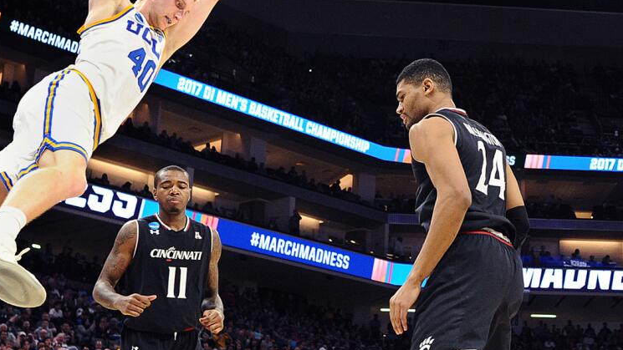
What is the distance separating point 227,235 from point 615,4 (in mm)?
23422

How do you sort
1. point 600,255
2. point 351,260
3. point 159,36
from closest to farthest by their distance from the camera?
point 159,36 → point 351,260 → point 600,255

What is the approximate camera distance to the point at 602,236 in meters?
41.4

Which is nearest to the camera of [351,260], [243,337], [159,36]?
[159,36]

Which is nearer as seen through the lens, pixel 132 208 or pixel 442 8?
pixel 132 208

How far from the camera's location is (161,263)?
21.8ft

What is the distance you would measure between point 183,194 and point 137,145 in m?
25.6

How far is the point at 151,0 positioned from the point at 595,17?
1621 inches

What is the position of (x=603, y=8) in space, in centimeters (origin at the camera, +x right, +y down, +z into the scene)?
(1347, -768, 4398)

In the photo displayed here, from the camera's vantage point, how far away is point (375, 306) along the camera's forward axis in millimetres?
40787

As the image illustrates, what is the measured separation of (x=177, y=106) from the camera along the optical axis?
3508 cm

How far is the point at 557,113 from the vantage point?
4147 cm

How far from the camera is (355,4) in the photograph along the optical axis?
43.2m

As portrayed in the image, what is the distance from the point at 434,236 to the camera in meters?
4.49

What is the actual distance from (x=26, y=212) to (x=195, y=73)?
97.0ft

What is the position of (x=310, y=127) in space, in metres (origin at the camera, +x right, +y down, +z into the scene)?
(-0.04, -1.83, 36.49)

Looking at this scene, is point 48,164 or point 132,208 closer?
point 48,164

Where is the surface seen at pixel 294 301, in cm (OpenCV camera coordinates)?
(-66, 501, 3714)

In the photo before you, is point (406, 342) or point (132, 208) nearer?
point (132, 208)

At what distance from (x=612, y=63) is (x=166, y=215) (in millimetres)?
41265

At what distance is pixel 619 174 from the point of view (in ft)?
129

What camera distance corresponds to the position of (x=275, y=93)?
36.4 m

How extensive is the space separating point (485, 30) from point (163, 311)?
38974 millimetres
